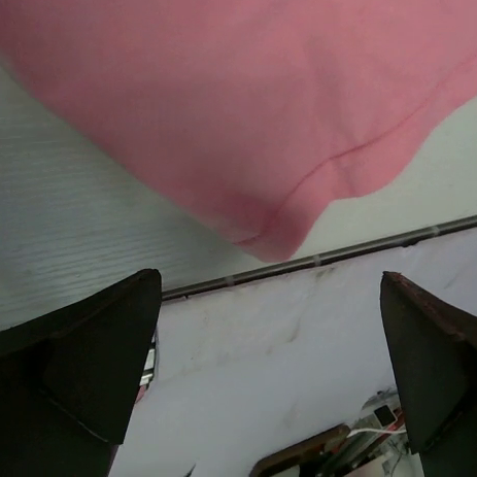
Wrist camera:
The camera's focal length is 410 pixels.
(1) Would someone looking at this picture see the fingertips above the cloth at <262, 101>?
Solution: no
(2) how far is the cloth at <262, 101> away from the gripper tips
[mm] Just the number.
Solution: 63
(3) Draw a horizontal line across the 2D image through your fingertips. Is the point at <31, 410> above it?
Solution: no
